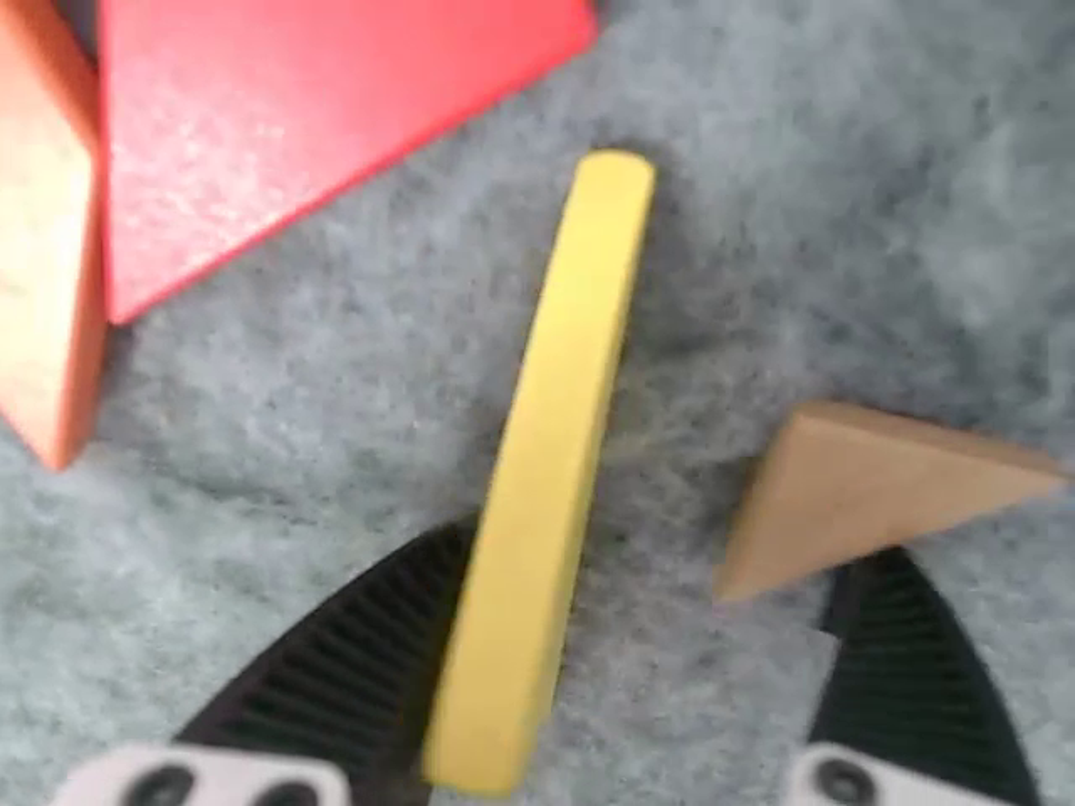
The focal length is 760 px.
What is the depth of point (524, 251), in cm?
9.2
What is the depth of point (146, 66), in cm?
8.0
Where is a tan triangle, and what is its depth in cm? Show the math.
Location: (874, 494)
Edge pixels: (846, 403), (894, 544)
Size in pixels = √((894 − 846)² + (544 − 403)²) = 149 px
Physical size ≈ 2.0 cm
Distance from the camera = focal length × physical size ÷ size in pixels = 760 × 2.0 ÷ 149 = 10.2 cm
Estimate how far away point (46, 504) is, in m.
0.118
